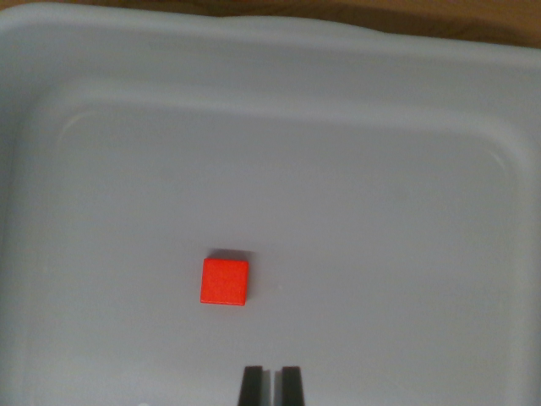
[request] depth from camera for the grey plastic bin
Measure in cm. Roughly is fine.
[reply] Somewhere near 54 cm.
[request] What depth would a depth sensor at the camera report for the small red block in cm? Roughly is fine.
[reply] I'd say 51 cm.
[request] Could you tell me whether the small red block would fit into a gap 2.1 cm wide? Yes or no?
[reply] No
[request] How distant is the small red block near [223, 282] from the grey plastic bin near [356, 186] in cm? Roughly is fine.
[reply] ~17 cm
